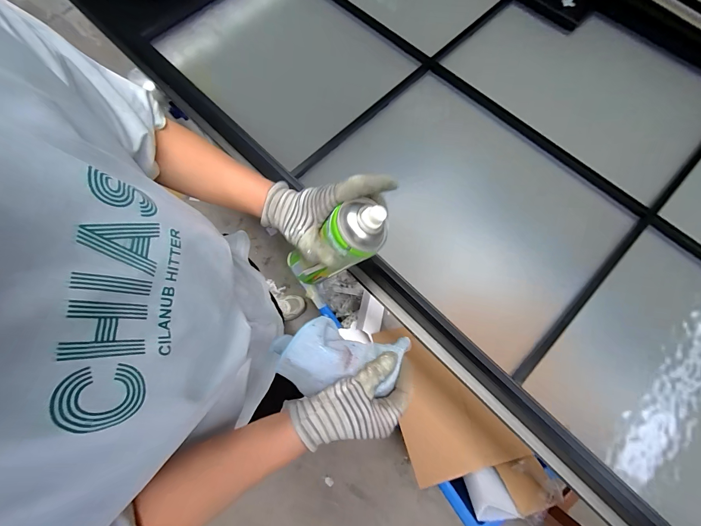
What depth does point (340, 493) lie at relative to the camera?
118.7cm

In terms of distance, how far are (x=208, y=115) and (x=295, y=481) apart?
4.296 feet

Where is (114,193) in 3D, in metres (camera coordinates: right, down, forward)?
(-0.178, -0.053, 0.236)

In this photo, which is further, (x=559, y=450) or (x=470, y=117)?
(x=470, y=117)

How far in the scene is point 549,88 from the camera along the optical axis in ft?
2.28

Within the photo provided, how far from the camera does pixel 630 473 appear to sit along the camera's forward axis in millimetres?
413

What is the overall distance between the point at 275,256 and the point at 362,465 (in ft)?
3.15

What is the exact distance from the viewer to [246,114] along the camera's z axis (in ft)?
2.81

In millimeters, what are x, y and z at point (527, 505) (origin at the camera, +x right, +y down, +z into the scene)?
(370, 508, 657)

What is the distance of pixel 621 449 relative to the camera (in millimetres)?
425

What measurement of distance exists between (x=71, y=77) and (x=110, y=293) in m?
0.17

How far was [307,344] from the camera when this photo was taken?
34.7 cm

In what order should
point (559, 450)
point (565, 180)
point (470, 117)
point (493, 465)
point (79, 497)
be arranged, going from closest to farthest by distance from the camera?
point (79, 497), point (559, 450), point (565, 180), point (470, 117), point (493, 465)

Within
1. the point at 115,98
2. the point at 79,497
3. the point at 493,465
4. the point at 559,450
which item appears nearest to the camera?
the point at 79,497

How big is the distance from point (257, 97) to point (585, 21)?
0.77m

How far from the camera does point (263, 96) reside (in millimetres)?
822

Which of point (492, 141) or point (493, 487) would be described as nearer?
point (492, 141)

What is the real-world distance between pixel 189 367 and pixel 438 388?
60.4 centimetres

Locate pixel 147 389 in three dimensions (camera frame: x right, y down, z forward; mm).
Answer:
(-158, 99, 244)

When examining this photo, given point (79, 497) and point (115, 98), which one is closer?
point (79, 497)

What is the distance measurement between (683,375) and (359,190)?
559mm

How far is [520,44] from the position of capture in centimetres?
70.4

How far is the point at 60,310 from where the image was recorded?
0.20 m
